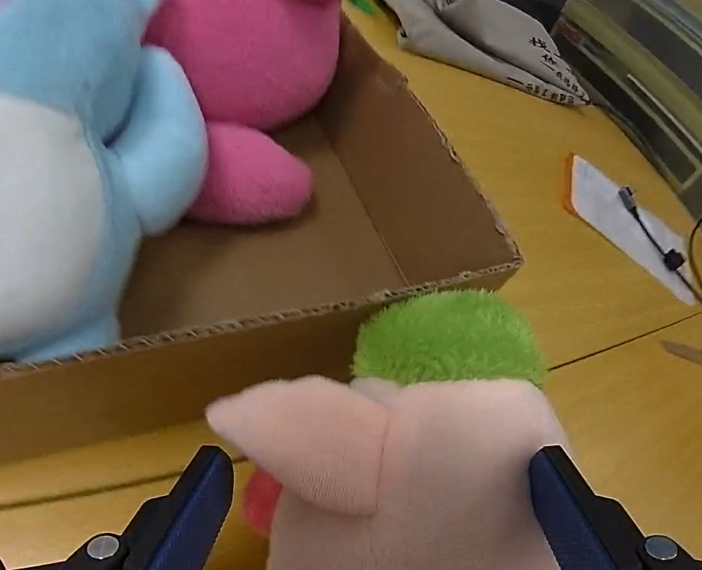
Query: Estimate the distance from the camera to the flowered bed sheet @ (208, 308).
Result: I can't tell, because I don't see any flowered bed sheet.
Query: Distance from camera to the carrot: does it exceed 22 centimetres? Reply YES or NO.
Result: I don't see the carrot anywhere in the frame.
Query: Point to a grey cloth, then give the depth in cm.
Result: (476, 32), 52.1 centimetres
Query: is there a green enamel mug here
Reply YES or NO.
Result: NO.
Query: Measure the straight-line distance from the surface at (240, 458) to the cardboard box @ (250, 350).
Result: 6.7 centimetres.
Query: The blue plush or the surface at (142, 4): which one is farther away from the camera?
Result: The surface at (142, 4).
